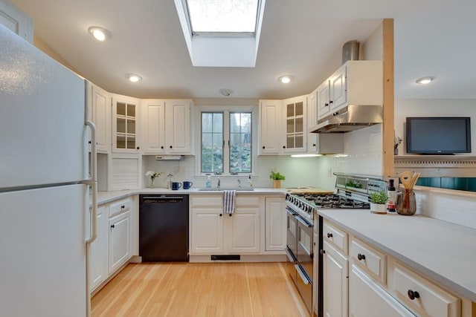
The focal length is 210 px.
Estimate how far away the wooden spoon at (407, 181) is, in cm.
155.3
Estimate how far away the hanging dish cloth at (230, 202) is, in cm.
275.8
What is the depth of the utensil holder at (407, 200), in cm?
152.2
